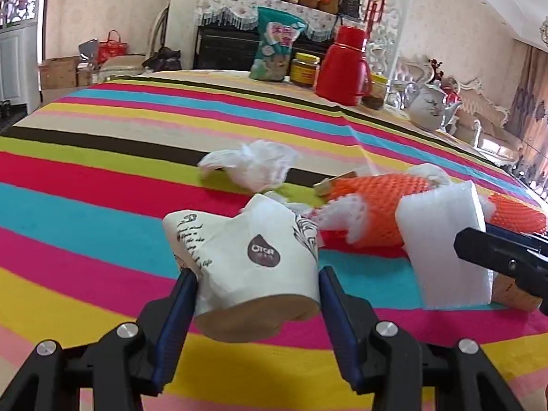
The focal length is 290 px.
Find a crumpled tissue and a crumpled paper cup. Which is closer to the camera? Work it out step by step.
Crumpled tissue: at (255, 168), depth ≈ 29.6 cm
Crumpled paper cup: at (245, 259), depth ≈ 10.1 cm
Depths: 10.1 < 29.6
Closer: crumpled paper cup
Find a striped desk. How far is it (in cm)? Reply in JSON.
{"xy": [62, 233], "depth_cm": 21.4}
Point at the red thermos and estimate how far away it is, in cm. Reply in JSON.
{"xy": [346, 67], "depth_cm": 72.6}
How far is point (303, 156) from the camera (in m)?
0.425
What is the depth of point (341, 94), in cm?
76.3
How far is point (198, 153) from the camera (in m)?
0.376
